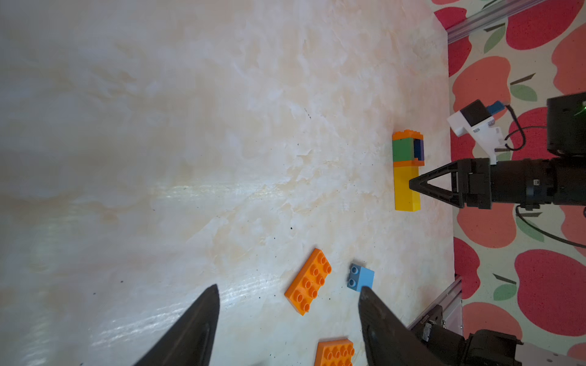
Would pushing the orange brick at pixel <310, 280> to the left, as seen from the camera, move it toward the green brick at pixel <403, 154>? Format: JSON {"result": "no"}
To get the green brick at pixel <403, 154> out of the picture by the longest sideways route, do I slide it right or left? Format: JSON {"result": "left"}
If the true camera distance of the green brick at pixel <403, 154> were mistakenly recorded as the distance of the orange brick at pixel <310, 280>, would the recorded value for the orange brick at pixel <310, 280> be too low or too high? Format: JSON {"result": "too high"}
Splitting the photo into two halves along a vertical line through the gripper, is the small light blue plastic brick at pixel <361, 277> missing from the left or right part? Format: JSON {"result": "left"}
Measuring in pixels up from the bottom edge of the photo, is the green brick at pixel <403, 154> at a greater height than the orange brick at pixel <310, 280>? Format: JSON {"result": "yes"}
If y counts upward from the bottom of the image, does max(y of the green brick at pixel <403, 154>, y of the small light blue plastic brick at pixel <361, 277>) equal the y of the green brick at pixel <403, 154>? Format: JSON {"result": "yes"}
